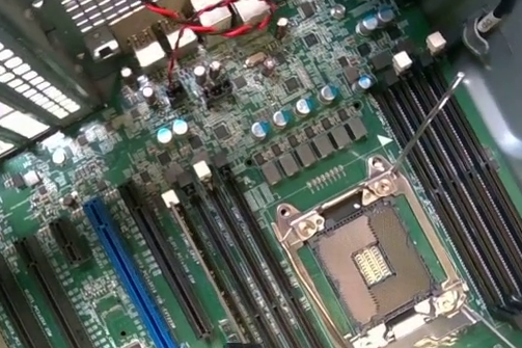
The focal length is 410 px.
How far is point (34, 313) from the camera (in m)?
0.217
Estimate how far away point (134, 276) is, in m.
0.208
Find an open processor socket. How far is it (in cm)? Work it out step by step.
Location: (375, 263)
Opposite edges: (311, 301), (437, 234)
Size in the image = sqrt((437 - 311)**2 + (301 - 234)**2) = 143 px
Physical size ~ 7.7 cm
Distance from the camera = focal length * physical size / size in the image = 410 * 7.7 / 143 = 22.1 cm
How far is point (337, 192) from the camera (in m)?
0.220
